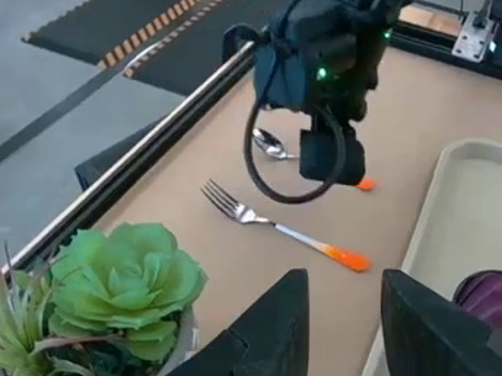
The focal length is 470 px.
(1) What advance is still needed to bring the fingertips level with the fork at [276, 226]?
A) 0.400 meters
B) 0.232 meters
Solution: A
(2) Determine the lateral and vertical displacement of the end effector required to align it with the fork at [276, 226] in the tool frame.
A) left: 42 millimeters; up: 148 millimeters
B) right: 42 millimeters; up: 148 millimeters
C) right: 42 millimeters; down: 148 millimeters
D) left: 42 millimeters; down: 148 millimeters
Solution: D
